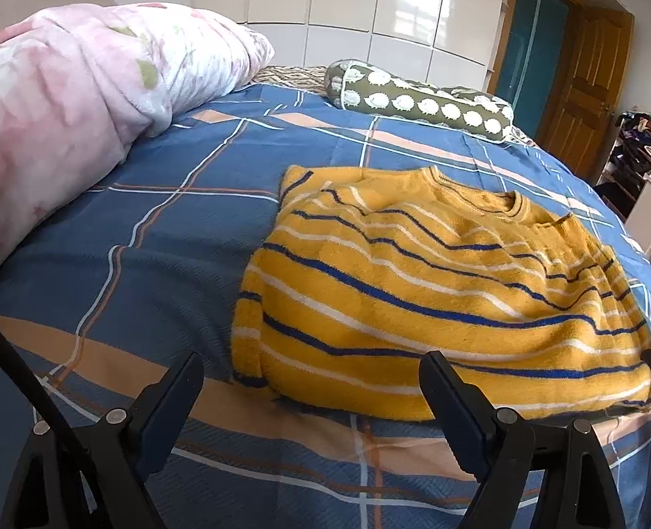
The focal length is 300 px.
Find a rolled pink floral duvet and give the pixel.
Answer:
(39, 127)

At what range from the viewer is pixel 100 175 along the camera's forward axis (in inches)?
9.74

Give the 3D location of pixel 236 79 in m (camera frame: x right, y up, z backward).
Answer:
(-0.182, 0.389, -0.513)

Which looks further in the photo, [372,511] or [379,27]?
[379,27]

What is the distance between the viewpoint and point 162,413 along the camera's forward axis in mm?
68

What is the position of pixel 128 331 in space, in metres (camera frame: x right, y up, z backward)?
(-0.116, -0.039, -0.143)

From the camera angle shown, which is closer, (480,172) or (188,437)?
(188,437)

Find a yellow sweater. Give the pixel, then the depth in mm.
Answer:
(435, 286), 166 mm

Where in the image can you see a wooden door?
[589,79]

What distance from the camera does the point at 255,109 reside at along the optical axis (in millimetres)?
433

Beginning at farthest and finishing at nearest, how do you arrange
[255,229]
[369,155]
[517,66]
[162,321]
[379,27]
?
1. [517,66]
2. [379,27]
3. [369,155]
4. [255,229]
5. [162,321]

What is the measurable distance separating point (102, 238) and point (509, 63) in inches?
134.62

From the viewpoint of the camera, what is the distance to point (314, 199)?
222 millimetres

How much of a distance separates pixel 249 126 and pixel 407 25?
1.860 metres

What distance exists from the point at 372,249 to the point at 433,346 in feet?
0.234

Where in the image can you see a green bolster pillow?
(419, 98)

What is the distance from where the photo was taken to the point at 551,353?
128 millimetres

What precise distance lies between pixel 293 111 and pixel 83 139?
0.336 metres

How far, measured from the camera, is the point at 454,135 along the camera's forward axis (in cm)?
49.1

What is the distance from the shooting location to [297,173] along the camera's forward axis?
285mm

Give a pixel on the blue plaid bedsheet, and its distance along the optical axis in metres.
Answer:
(160, 237), 0.202 metres

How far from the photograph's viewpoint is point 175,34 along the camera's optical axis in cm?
27.8
